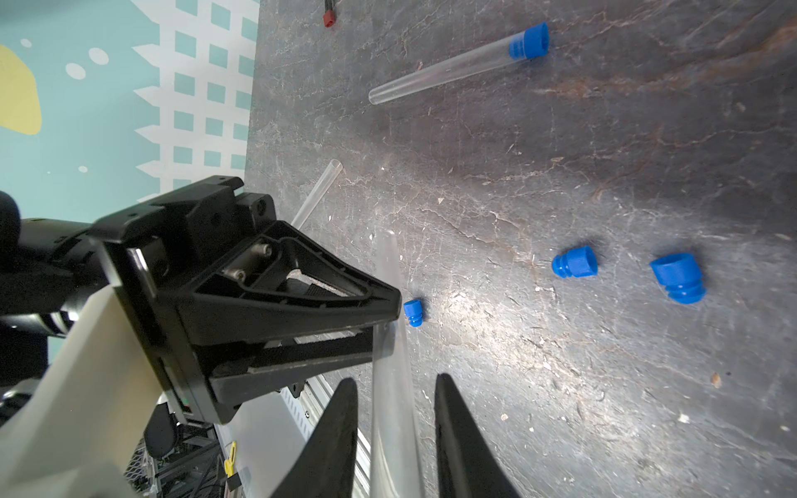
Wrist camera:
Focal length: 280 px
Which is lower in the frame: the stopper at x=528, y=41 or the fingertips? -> the fingertips
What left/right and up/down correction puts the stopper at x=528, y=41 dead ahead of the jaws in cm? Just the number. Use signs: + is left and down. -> -8, -11
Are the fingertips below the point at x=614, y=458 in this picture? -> no
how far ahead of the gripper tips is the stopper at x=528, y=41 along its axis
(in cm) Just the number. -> 14
